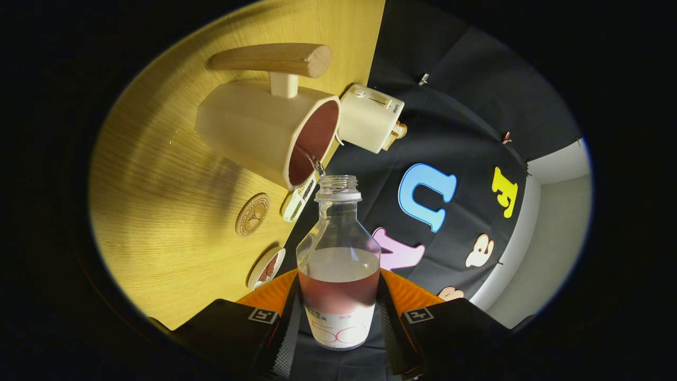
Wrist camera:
Need to know the nearer one: the spot at <330, 217> or the spot at <428, 125>.
(A) the spot at <330, 217> (B) the spot at <428, 125>
Answer: A
Distance of the spot at <394, 146> from the lens?
(A) 76.0 centimetres (B) 42.9 centimetres (C) 24.2 centimetres (D) 134.5 centimetres
Answer: A
Estimate the distance that separates the spot at <258, 101> and the spot at <330, 217>.
(A) 5.1 centimetres (B) 2.6 centimetres (C) 9.9 centimetres
Answer: C
Can you estimate how far the spot at <434, 82> is from the spot at <267, 103>?
(A) 66.2 centimetres (B) 183.1 centimetres (C) 110.1 centimetres (D) 304.5 centimetres
Answer: C
Could you estimate how far the spot at <258, 101> is from the camera?
(A) 14.4 centimetres (B) 8.5 centimetres
Answer: B
Note to self: check how much farther the spot at <434, 82> is from the camera than the spot at <335, 115>.
(A) 56.2 centimetres (B) 37.2 centimetres
Answer: A
